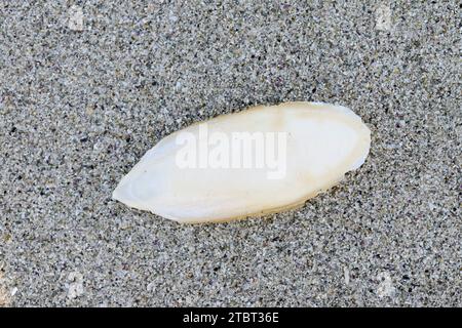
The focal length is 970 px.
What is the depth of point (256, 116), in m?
0.239
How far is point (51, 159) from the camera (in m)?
0.241
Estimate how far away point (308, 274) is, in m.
0.242
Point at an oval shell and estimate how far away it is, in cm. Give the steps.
Location: (251, 185)
Edges: (113, 197), (370, 133)
Size in the image = √((370 - 113)² + (197 - 133)²) = 265 px
True size ≈ 6.5 cm
Depth = focal length × true size / size in the image = 970 × 6.5 / 265 = 23.8 cm
